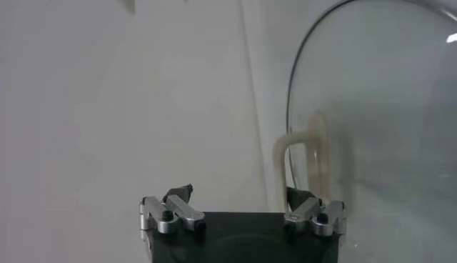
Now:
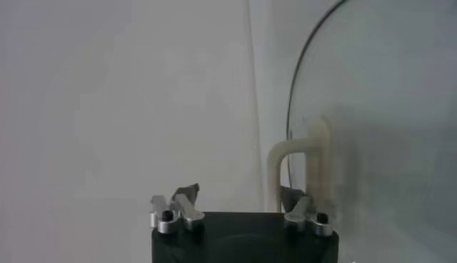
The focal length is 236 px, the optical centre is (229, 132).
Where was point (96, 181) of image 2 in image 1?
[105, 187]
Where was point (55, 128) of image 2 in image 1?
[64, 138]
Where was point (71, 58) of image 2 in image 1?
[77, 70]
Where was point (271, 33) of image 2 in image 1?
[267, 38]
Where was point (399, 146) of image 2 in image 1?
[384, 127]
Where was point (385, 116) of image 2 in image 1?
[371, 104]
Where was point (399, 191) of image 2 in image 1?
[387, 165]
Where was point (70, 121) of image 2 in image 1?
[78, 130]
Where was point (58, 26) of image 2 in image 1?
[64, 40]
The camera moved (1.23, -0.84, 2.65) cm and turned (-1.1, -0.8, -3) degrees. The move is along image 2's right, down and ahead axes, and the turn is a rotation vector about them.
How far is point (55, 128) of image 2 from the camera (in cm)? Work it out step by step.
Same point in image 1: (64, 138)
Lens distortion: small
Without the rotation = (64, 138) rotated by (1.1, 0.8, 3) degrees = (69, 125)
Parallax in x = 69 - 55 = 14 px
Pixels from centre = 69 - 229 = -160 px
Depth = (focal length * move right - pixels from centre * move ahead) / parallax = (236 * 1.23 - (-160) * 2.65) / 14 = (290.28 - (-424)) / 14 = 714.28 / 14 = 51.0 cm
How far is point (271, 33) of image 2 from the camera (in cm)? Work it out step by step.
Same point in image 1: (267, 38)
Lens distortion: small
Without the rotation = (267, 38) rotated by (1.1, 0.8, 3) degrees = (276, 35)
Parallax in x = 276 - 271 = 5 px, too small to triangulate
Depth: about 35.0 cm
